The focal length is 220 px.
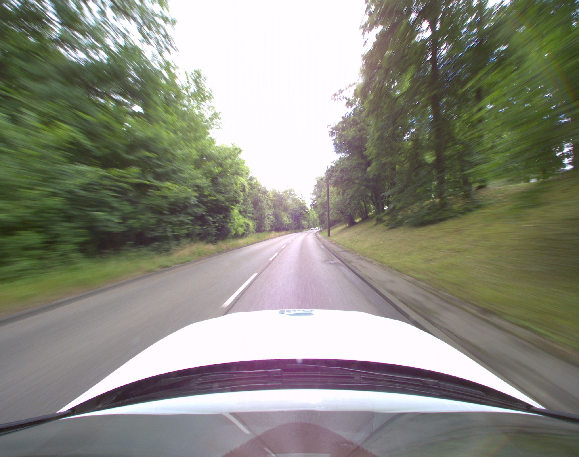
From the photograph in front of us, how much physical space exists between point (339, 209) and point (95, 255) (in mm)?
28222

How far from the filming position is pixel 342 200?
3091 cm

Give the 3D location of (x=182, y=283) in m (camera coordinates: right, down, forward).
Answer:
(-3.16, 1.57, 6.14)

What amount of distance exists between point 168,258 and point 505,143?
10.4m

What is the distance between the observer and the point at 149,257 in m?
9.03

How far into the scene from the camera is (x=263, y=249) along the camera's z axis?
15.5m

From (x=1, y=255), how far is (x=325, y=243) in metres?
17.0

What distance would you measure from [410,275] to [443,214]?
24.9 feet

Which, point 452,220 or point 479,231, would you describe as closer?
point 479,231

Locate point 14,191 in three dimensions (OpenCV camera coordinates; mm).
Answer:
(-6350, -811, 4927)

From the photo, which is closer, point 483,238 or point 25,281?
point 25,281

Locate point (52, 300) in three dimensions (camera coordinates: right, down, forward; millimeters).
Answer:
(-4822, 1446, 4338)

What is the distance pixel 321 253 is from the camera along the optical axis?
12.6m

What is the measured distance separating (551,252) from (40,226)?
1169 centimetres

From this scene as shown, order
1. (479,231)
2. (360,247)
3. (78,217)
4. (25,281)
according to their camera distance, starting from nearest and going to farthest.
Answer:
(25,281) < (78,217) < (479,231) < (360,247)

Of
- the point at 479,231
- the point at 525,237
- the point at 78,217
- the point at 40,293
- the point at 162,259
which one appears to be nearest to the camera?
the point at 40,293

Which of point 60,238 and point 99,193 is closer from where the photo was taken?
point 60,238

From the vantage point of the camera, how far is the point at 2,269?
177 inches

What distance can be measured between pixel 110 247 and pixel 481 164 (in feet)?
40.3

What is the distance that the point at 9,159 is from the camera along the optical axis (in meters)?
5.01

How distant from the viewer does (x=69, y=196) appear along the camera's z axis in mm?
5425

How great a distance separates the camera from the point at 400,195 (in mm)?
13112

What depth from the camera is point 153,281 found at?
6.32 metres
